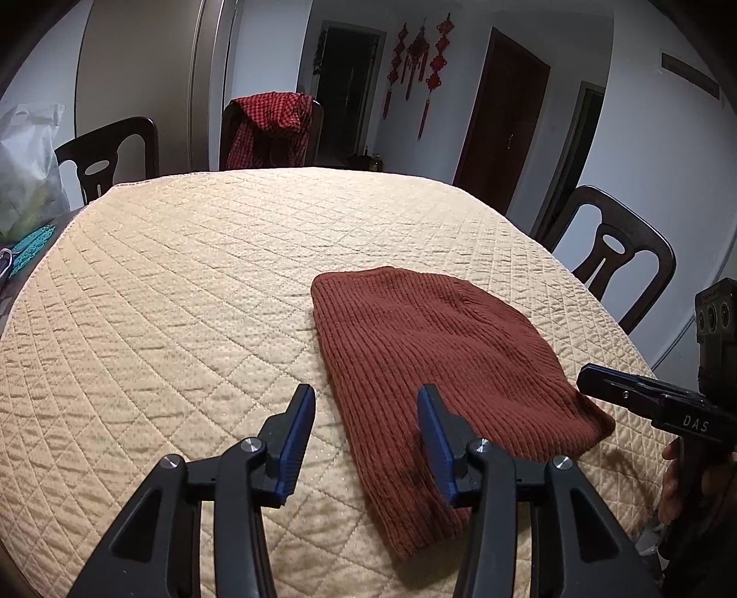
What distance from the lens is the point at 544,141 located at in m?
2.010

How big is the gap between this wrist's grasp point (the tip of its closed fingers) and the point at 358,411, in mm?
26

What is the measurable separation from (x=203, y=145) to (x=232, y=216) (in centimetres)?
78.8

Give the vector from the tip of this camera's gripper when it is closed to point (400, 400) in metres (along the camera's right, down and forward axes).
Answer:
(0.020, 0.011, 0.019)

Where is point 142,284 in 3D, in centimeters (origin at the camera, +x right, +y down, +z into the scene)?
(-23.1, -3.4, 22.8)

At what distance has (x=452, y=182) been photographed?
225.3cm

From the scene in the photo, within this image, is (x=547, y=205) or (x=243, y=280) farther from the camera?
(x=547, y=205)

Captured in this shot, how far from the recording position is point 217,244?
0.295 m

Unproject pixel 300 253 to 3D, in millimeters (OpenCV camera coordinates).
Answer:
(-71, -70, 303)

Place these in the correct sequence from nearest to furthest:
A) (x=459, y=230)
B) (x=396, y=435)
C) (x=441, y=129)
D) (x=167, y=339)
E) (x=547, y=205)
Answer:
(x=396, y=435), (x=167, y=339), (x=459, y=230), (x=441, y=129), (x=547, y=205)

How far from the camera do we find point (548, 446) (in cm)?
12.2

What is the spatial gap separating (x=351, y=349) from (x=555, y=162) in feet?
10.171

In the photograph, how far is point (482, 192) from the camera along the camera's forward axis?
2570mm

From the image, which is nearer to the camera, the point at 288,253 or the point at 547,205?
the point at 288,253

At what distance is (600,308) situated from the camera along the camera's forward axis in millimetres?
351

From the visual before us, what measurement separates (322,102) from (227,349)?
3.786 m

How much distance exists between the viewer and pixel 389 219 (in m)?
0.411

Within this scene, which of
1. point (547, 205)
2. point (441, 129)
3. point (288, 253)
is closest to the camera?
point (288, 253)

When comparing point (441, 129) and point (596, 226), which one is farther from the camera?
point (441, 129)

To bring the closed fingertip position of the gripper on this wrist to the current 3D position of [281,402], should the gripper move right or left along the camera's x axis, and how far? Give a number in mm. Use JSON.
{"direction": "left", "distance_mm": 53}

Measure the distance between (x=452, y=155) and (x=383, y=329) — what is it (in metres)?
2.526

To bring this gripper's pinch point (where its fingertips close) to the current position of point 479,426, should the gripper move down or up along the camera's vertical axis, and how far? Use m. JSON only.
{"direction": "down", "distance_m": 0.023}

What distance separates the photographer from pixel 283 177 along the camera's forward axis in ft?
1.629

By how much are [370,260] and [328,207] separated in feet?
0.501

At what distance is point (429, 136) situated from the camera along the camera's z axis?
221.7cm

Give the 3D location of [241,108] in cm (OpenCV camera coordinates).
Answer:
(-45.2, -77.1, 76.4)

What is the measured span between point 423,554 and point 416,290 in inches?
7.67
